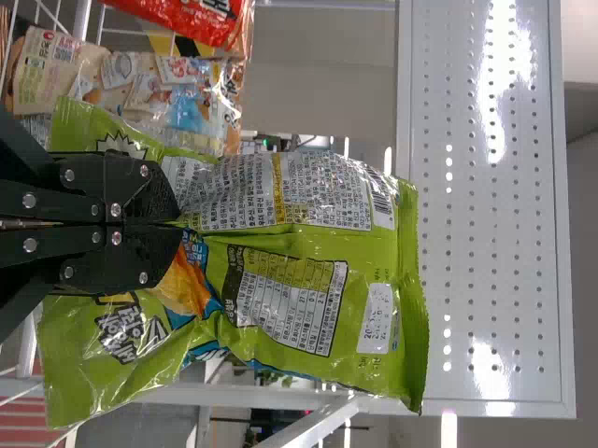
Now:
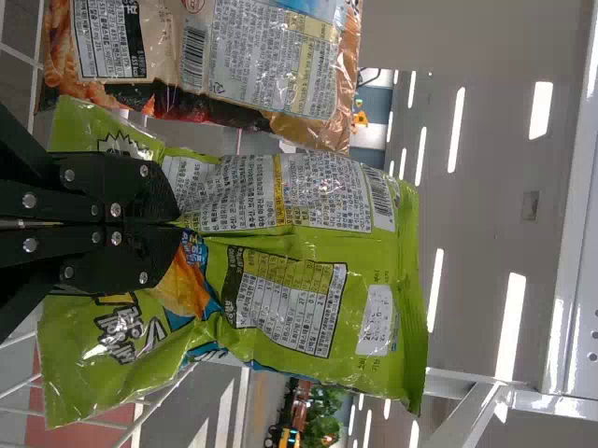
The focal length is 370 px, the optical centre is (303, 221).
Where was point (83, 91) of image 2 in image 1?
hidden
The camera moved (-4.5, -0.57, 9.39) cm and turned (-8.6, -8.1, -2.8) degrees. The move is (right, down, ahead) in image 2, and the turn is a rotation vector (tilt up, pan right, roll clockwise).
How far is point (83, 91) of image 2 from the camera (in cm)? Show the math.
Match in image 1: hidden, so can't triangulate
Depth by eye ~ 21.6 cm
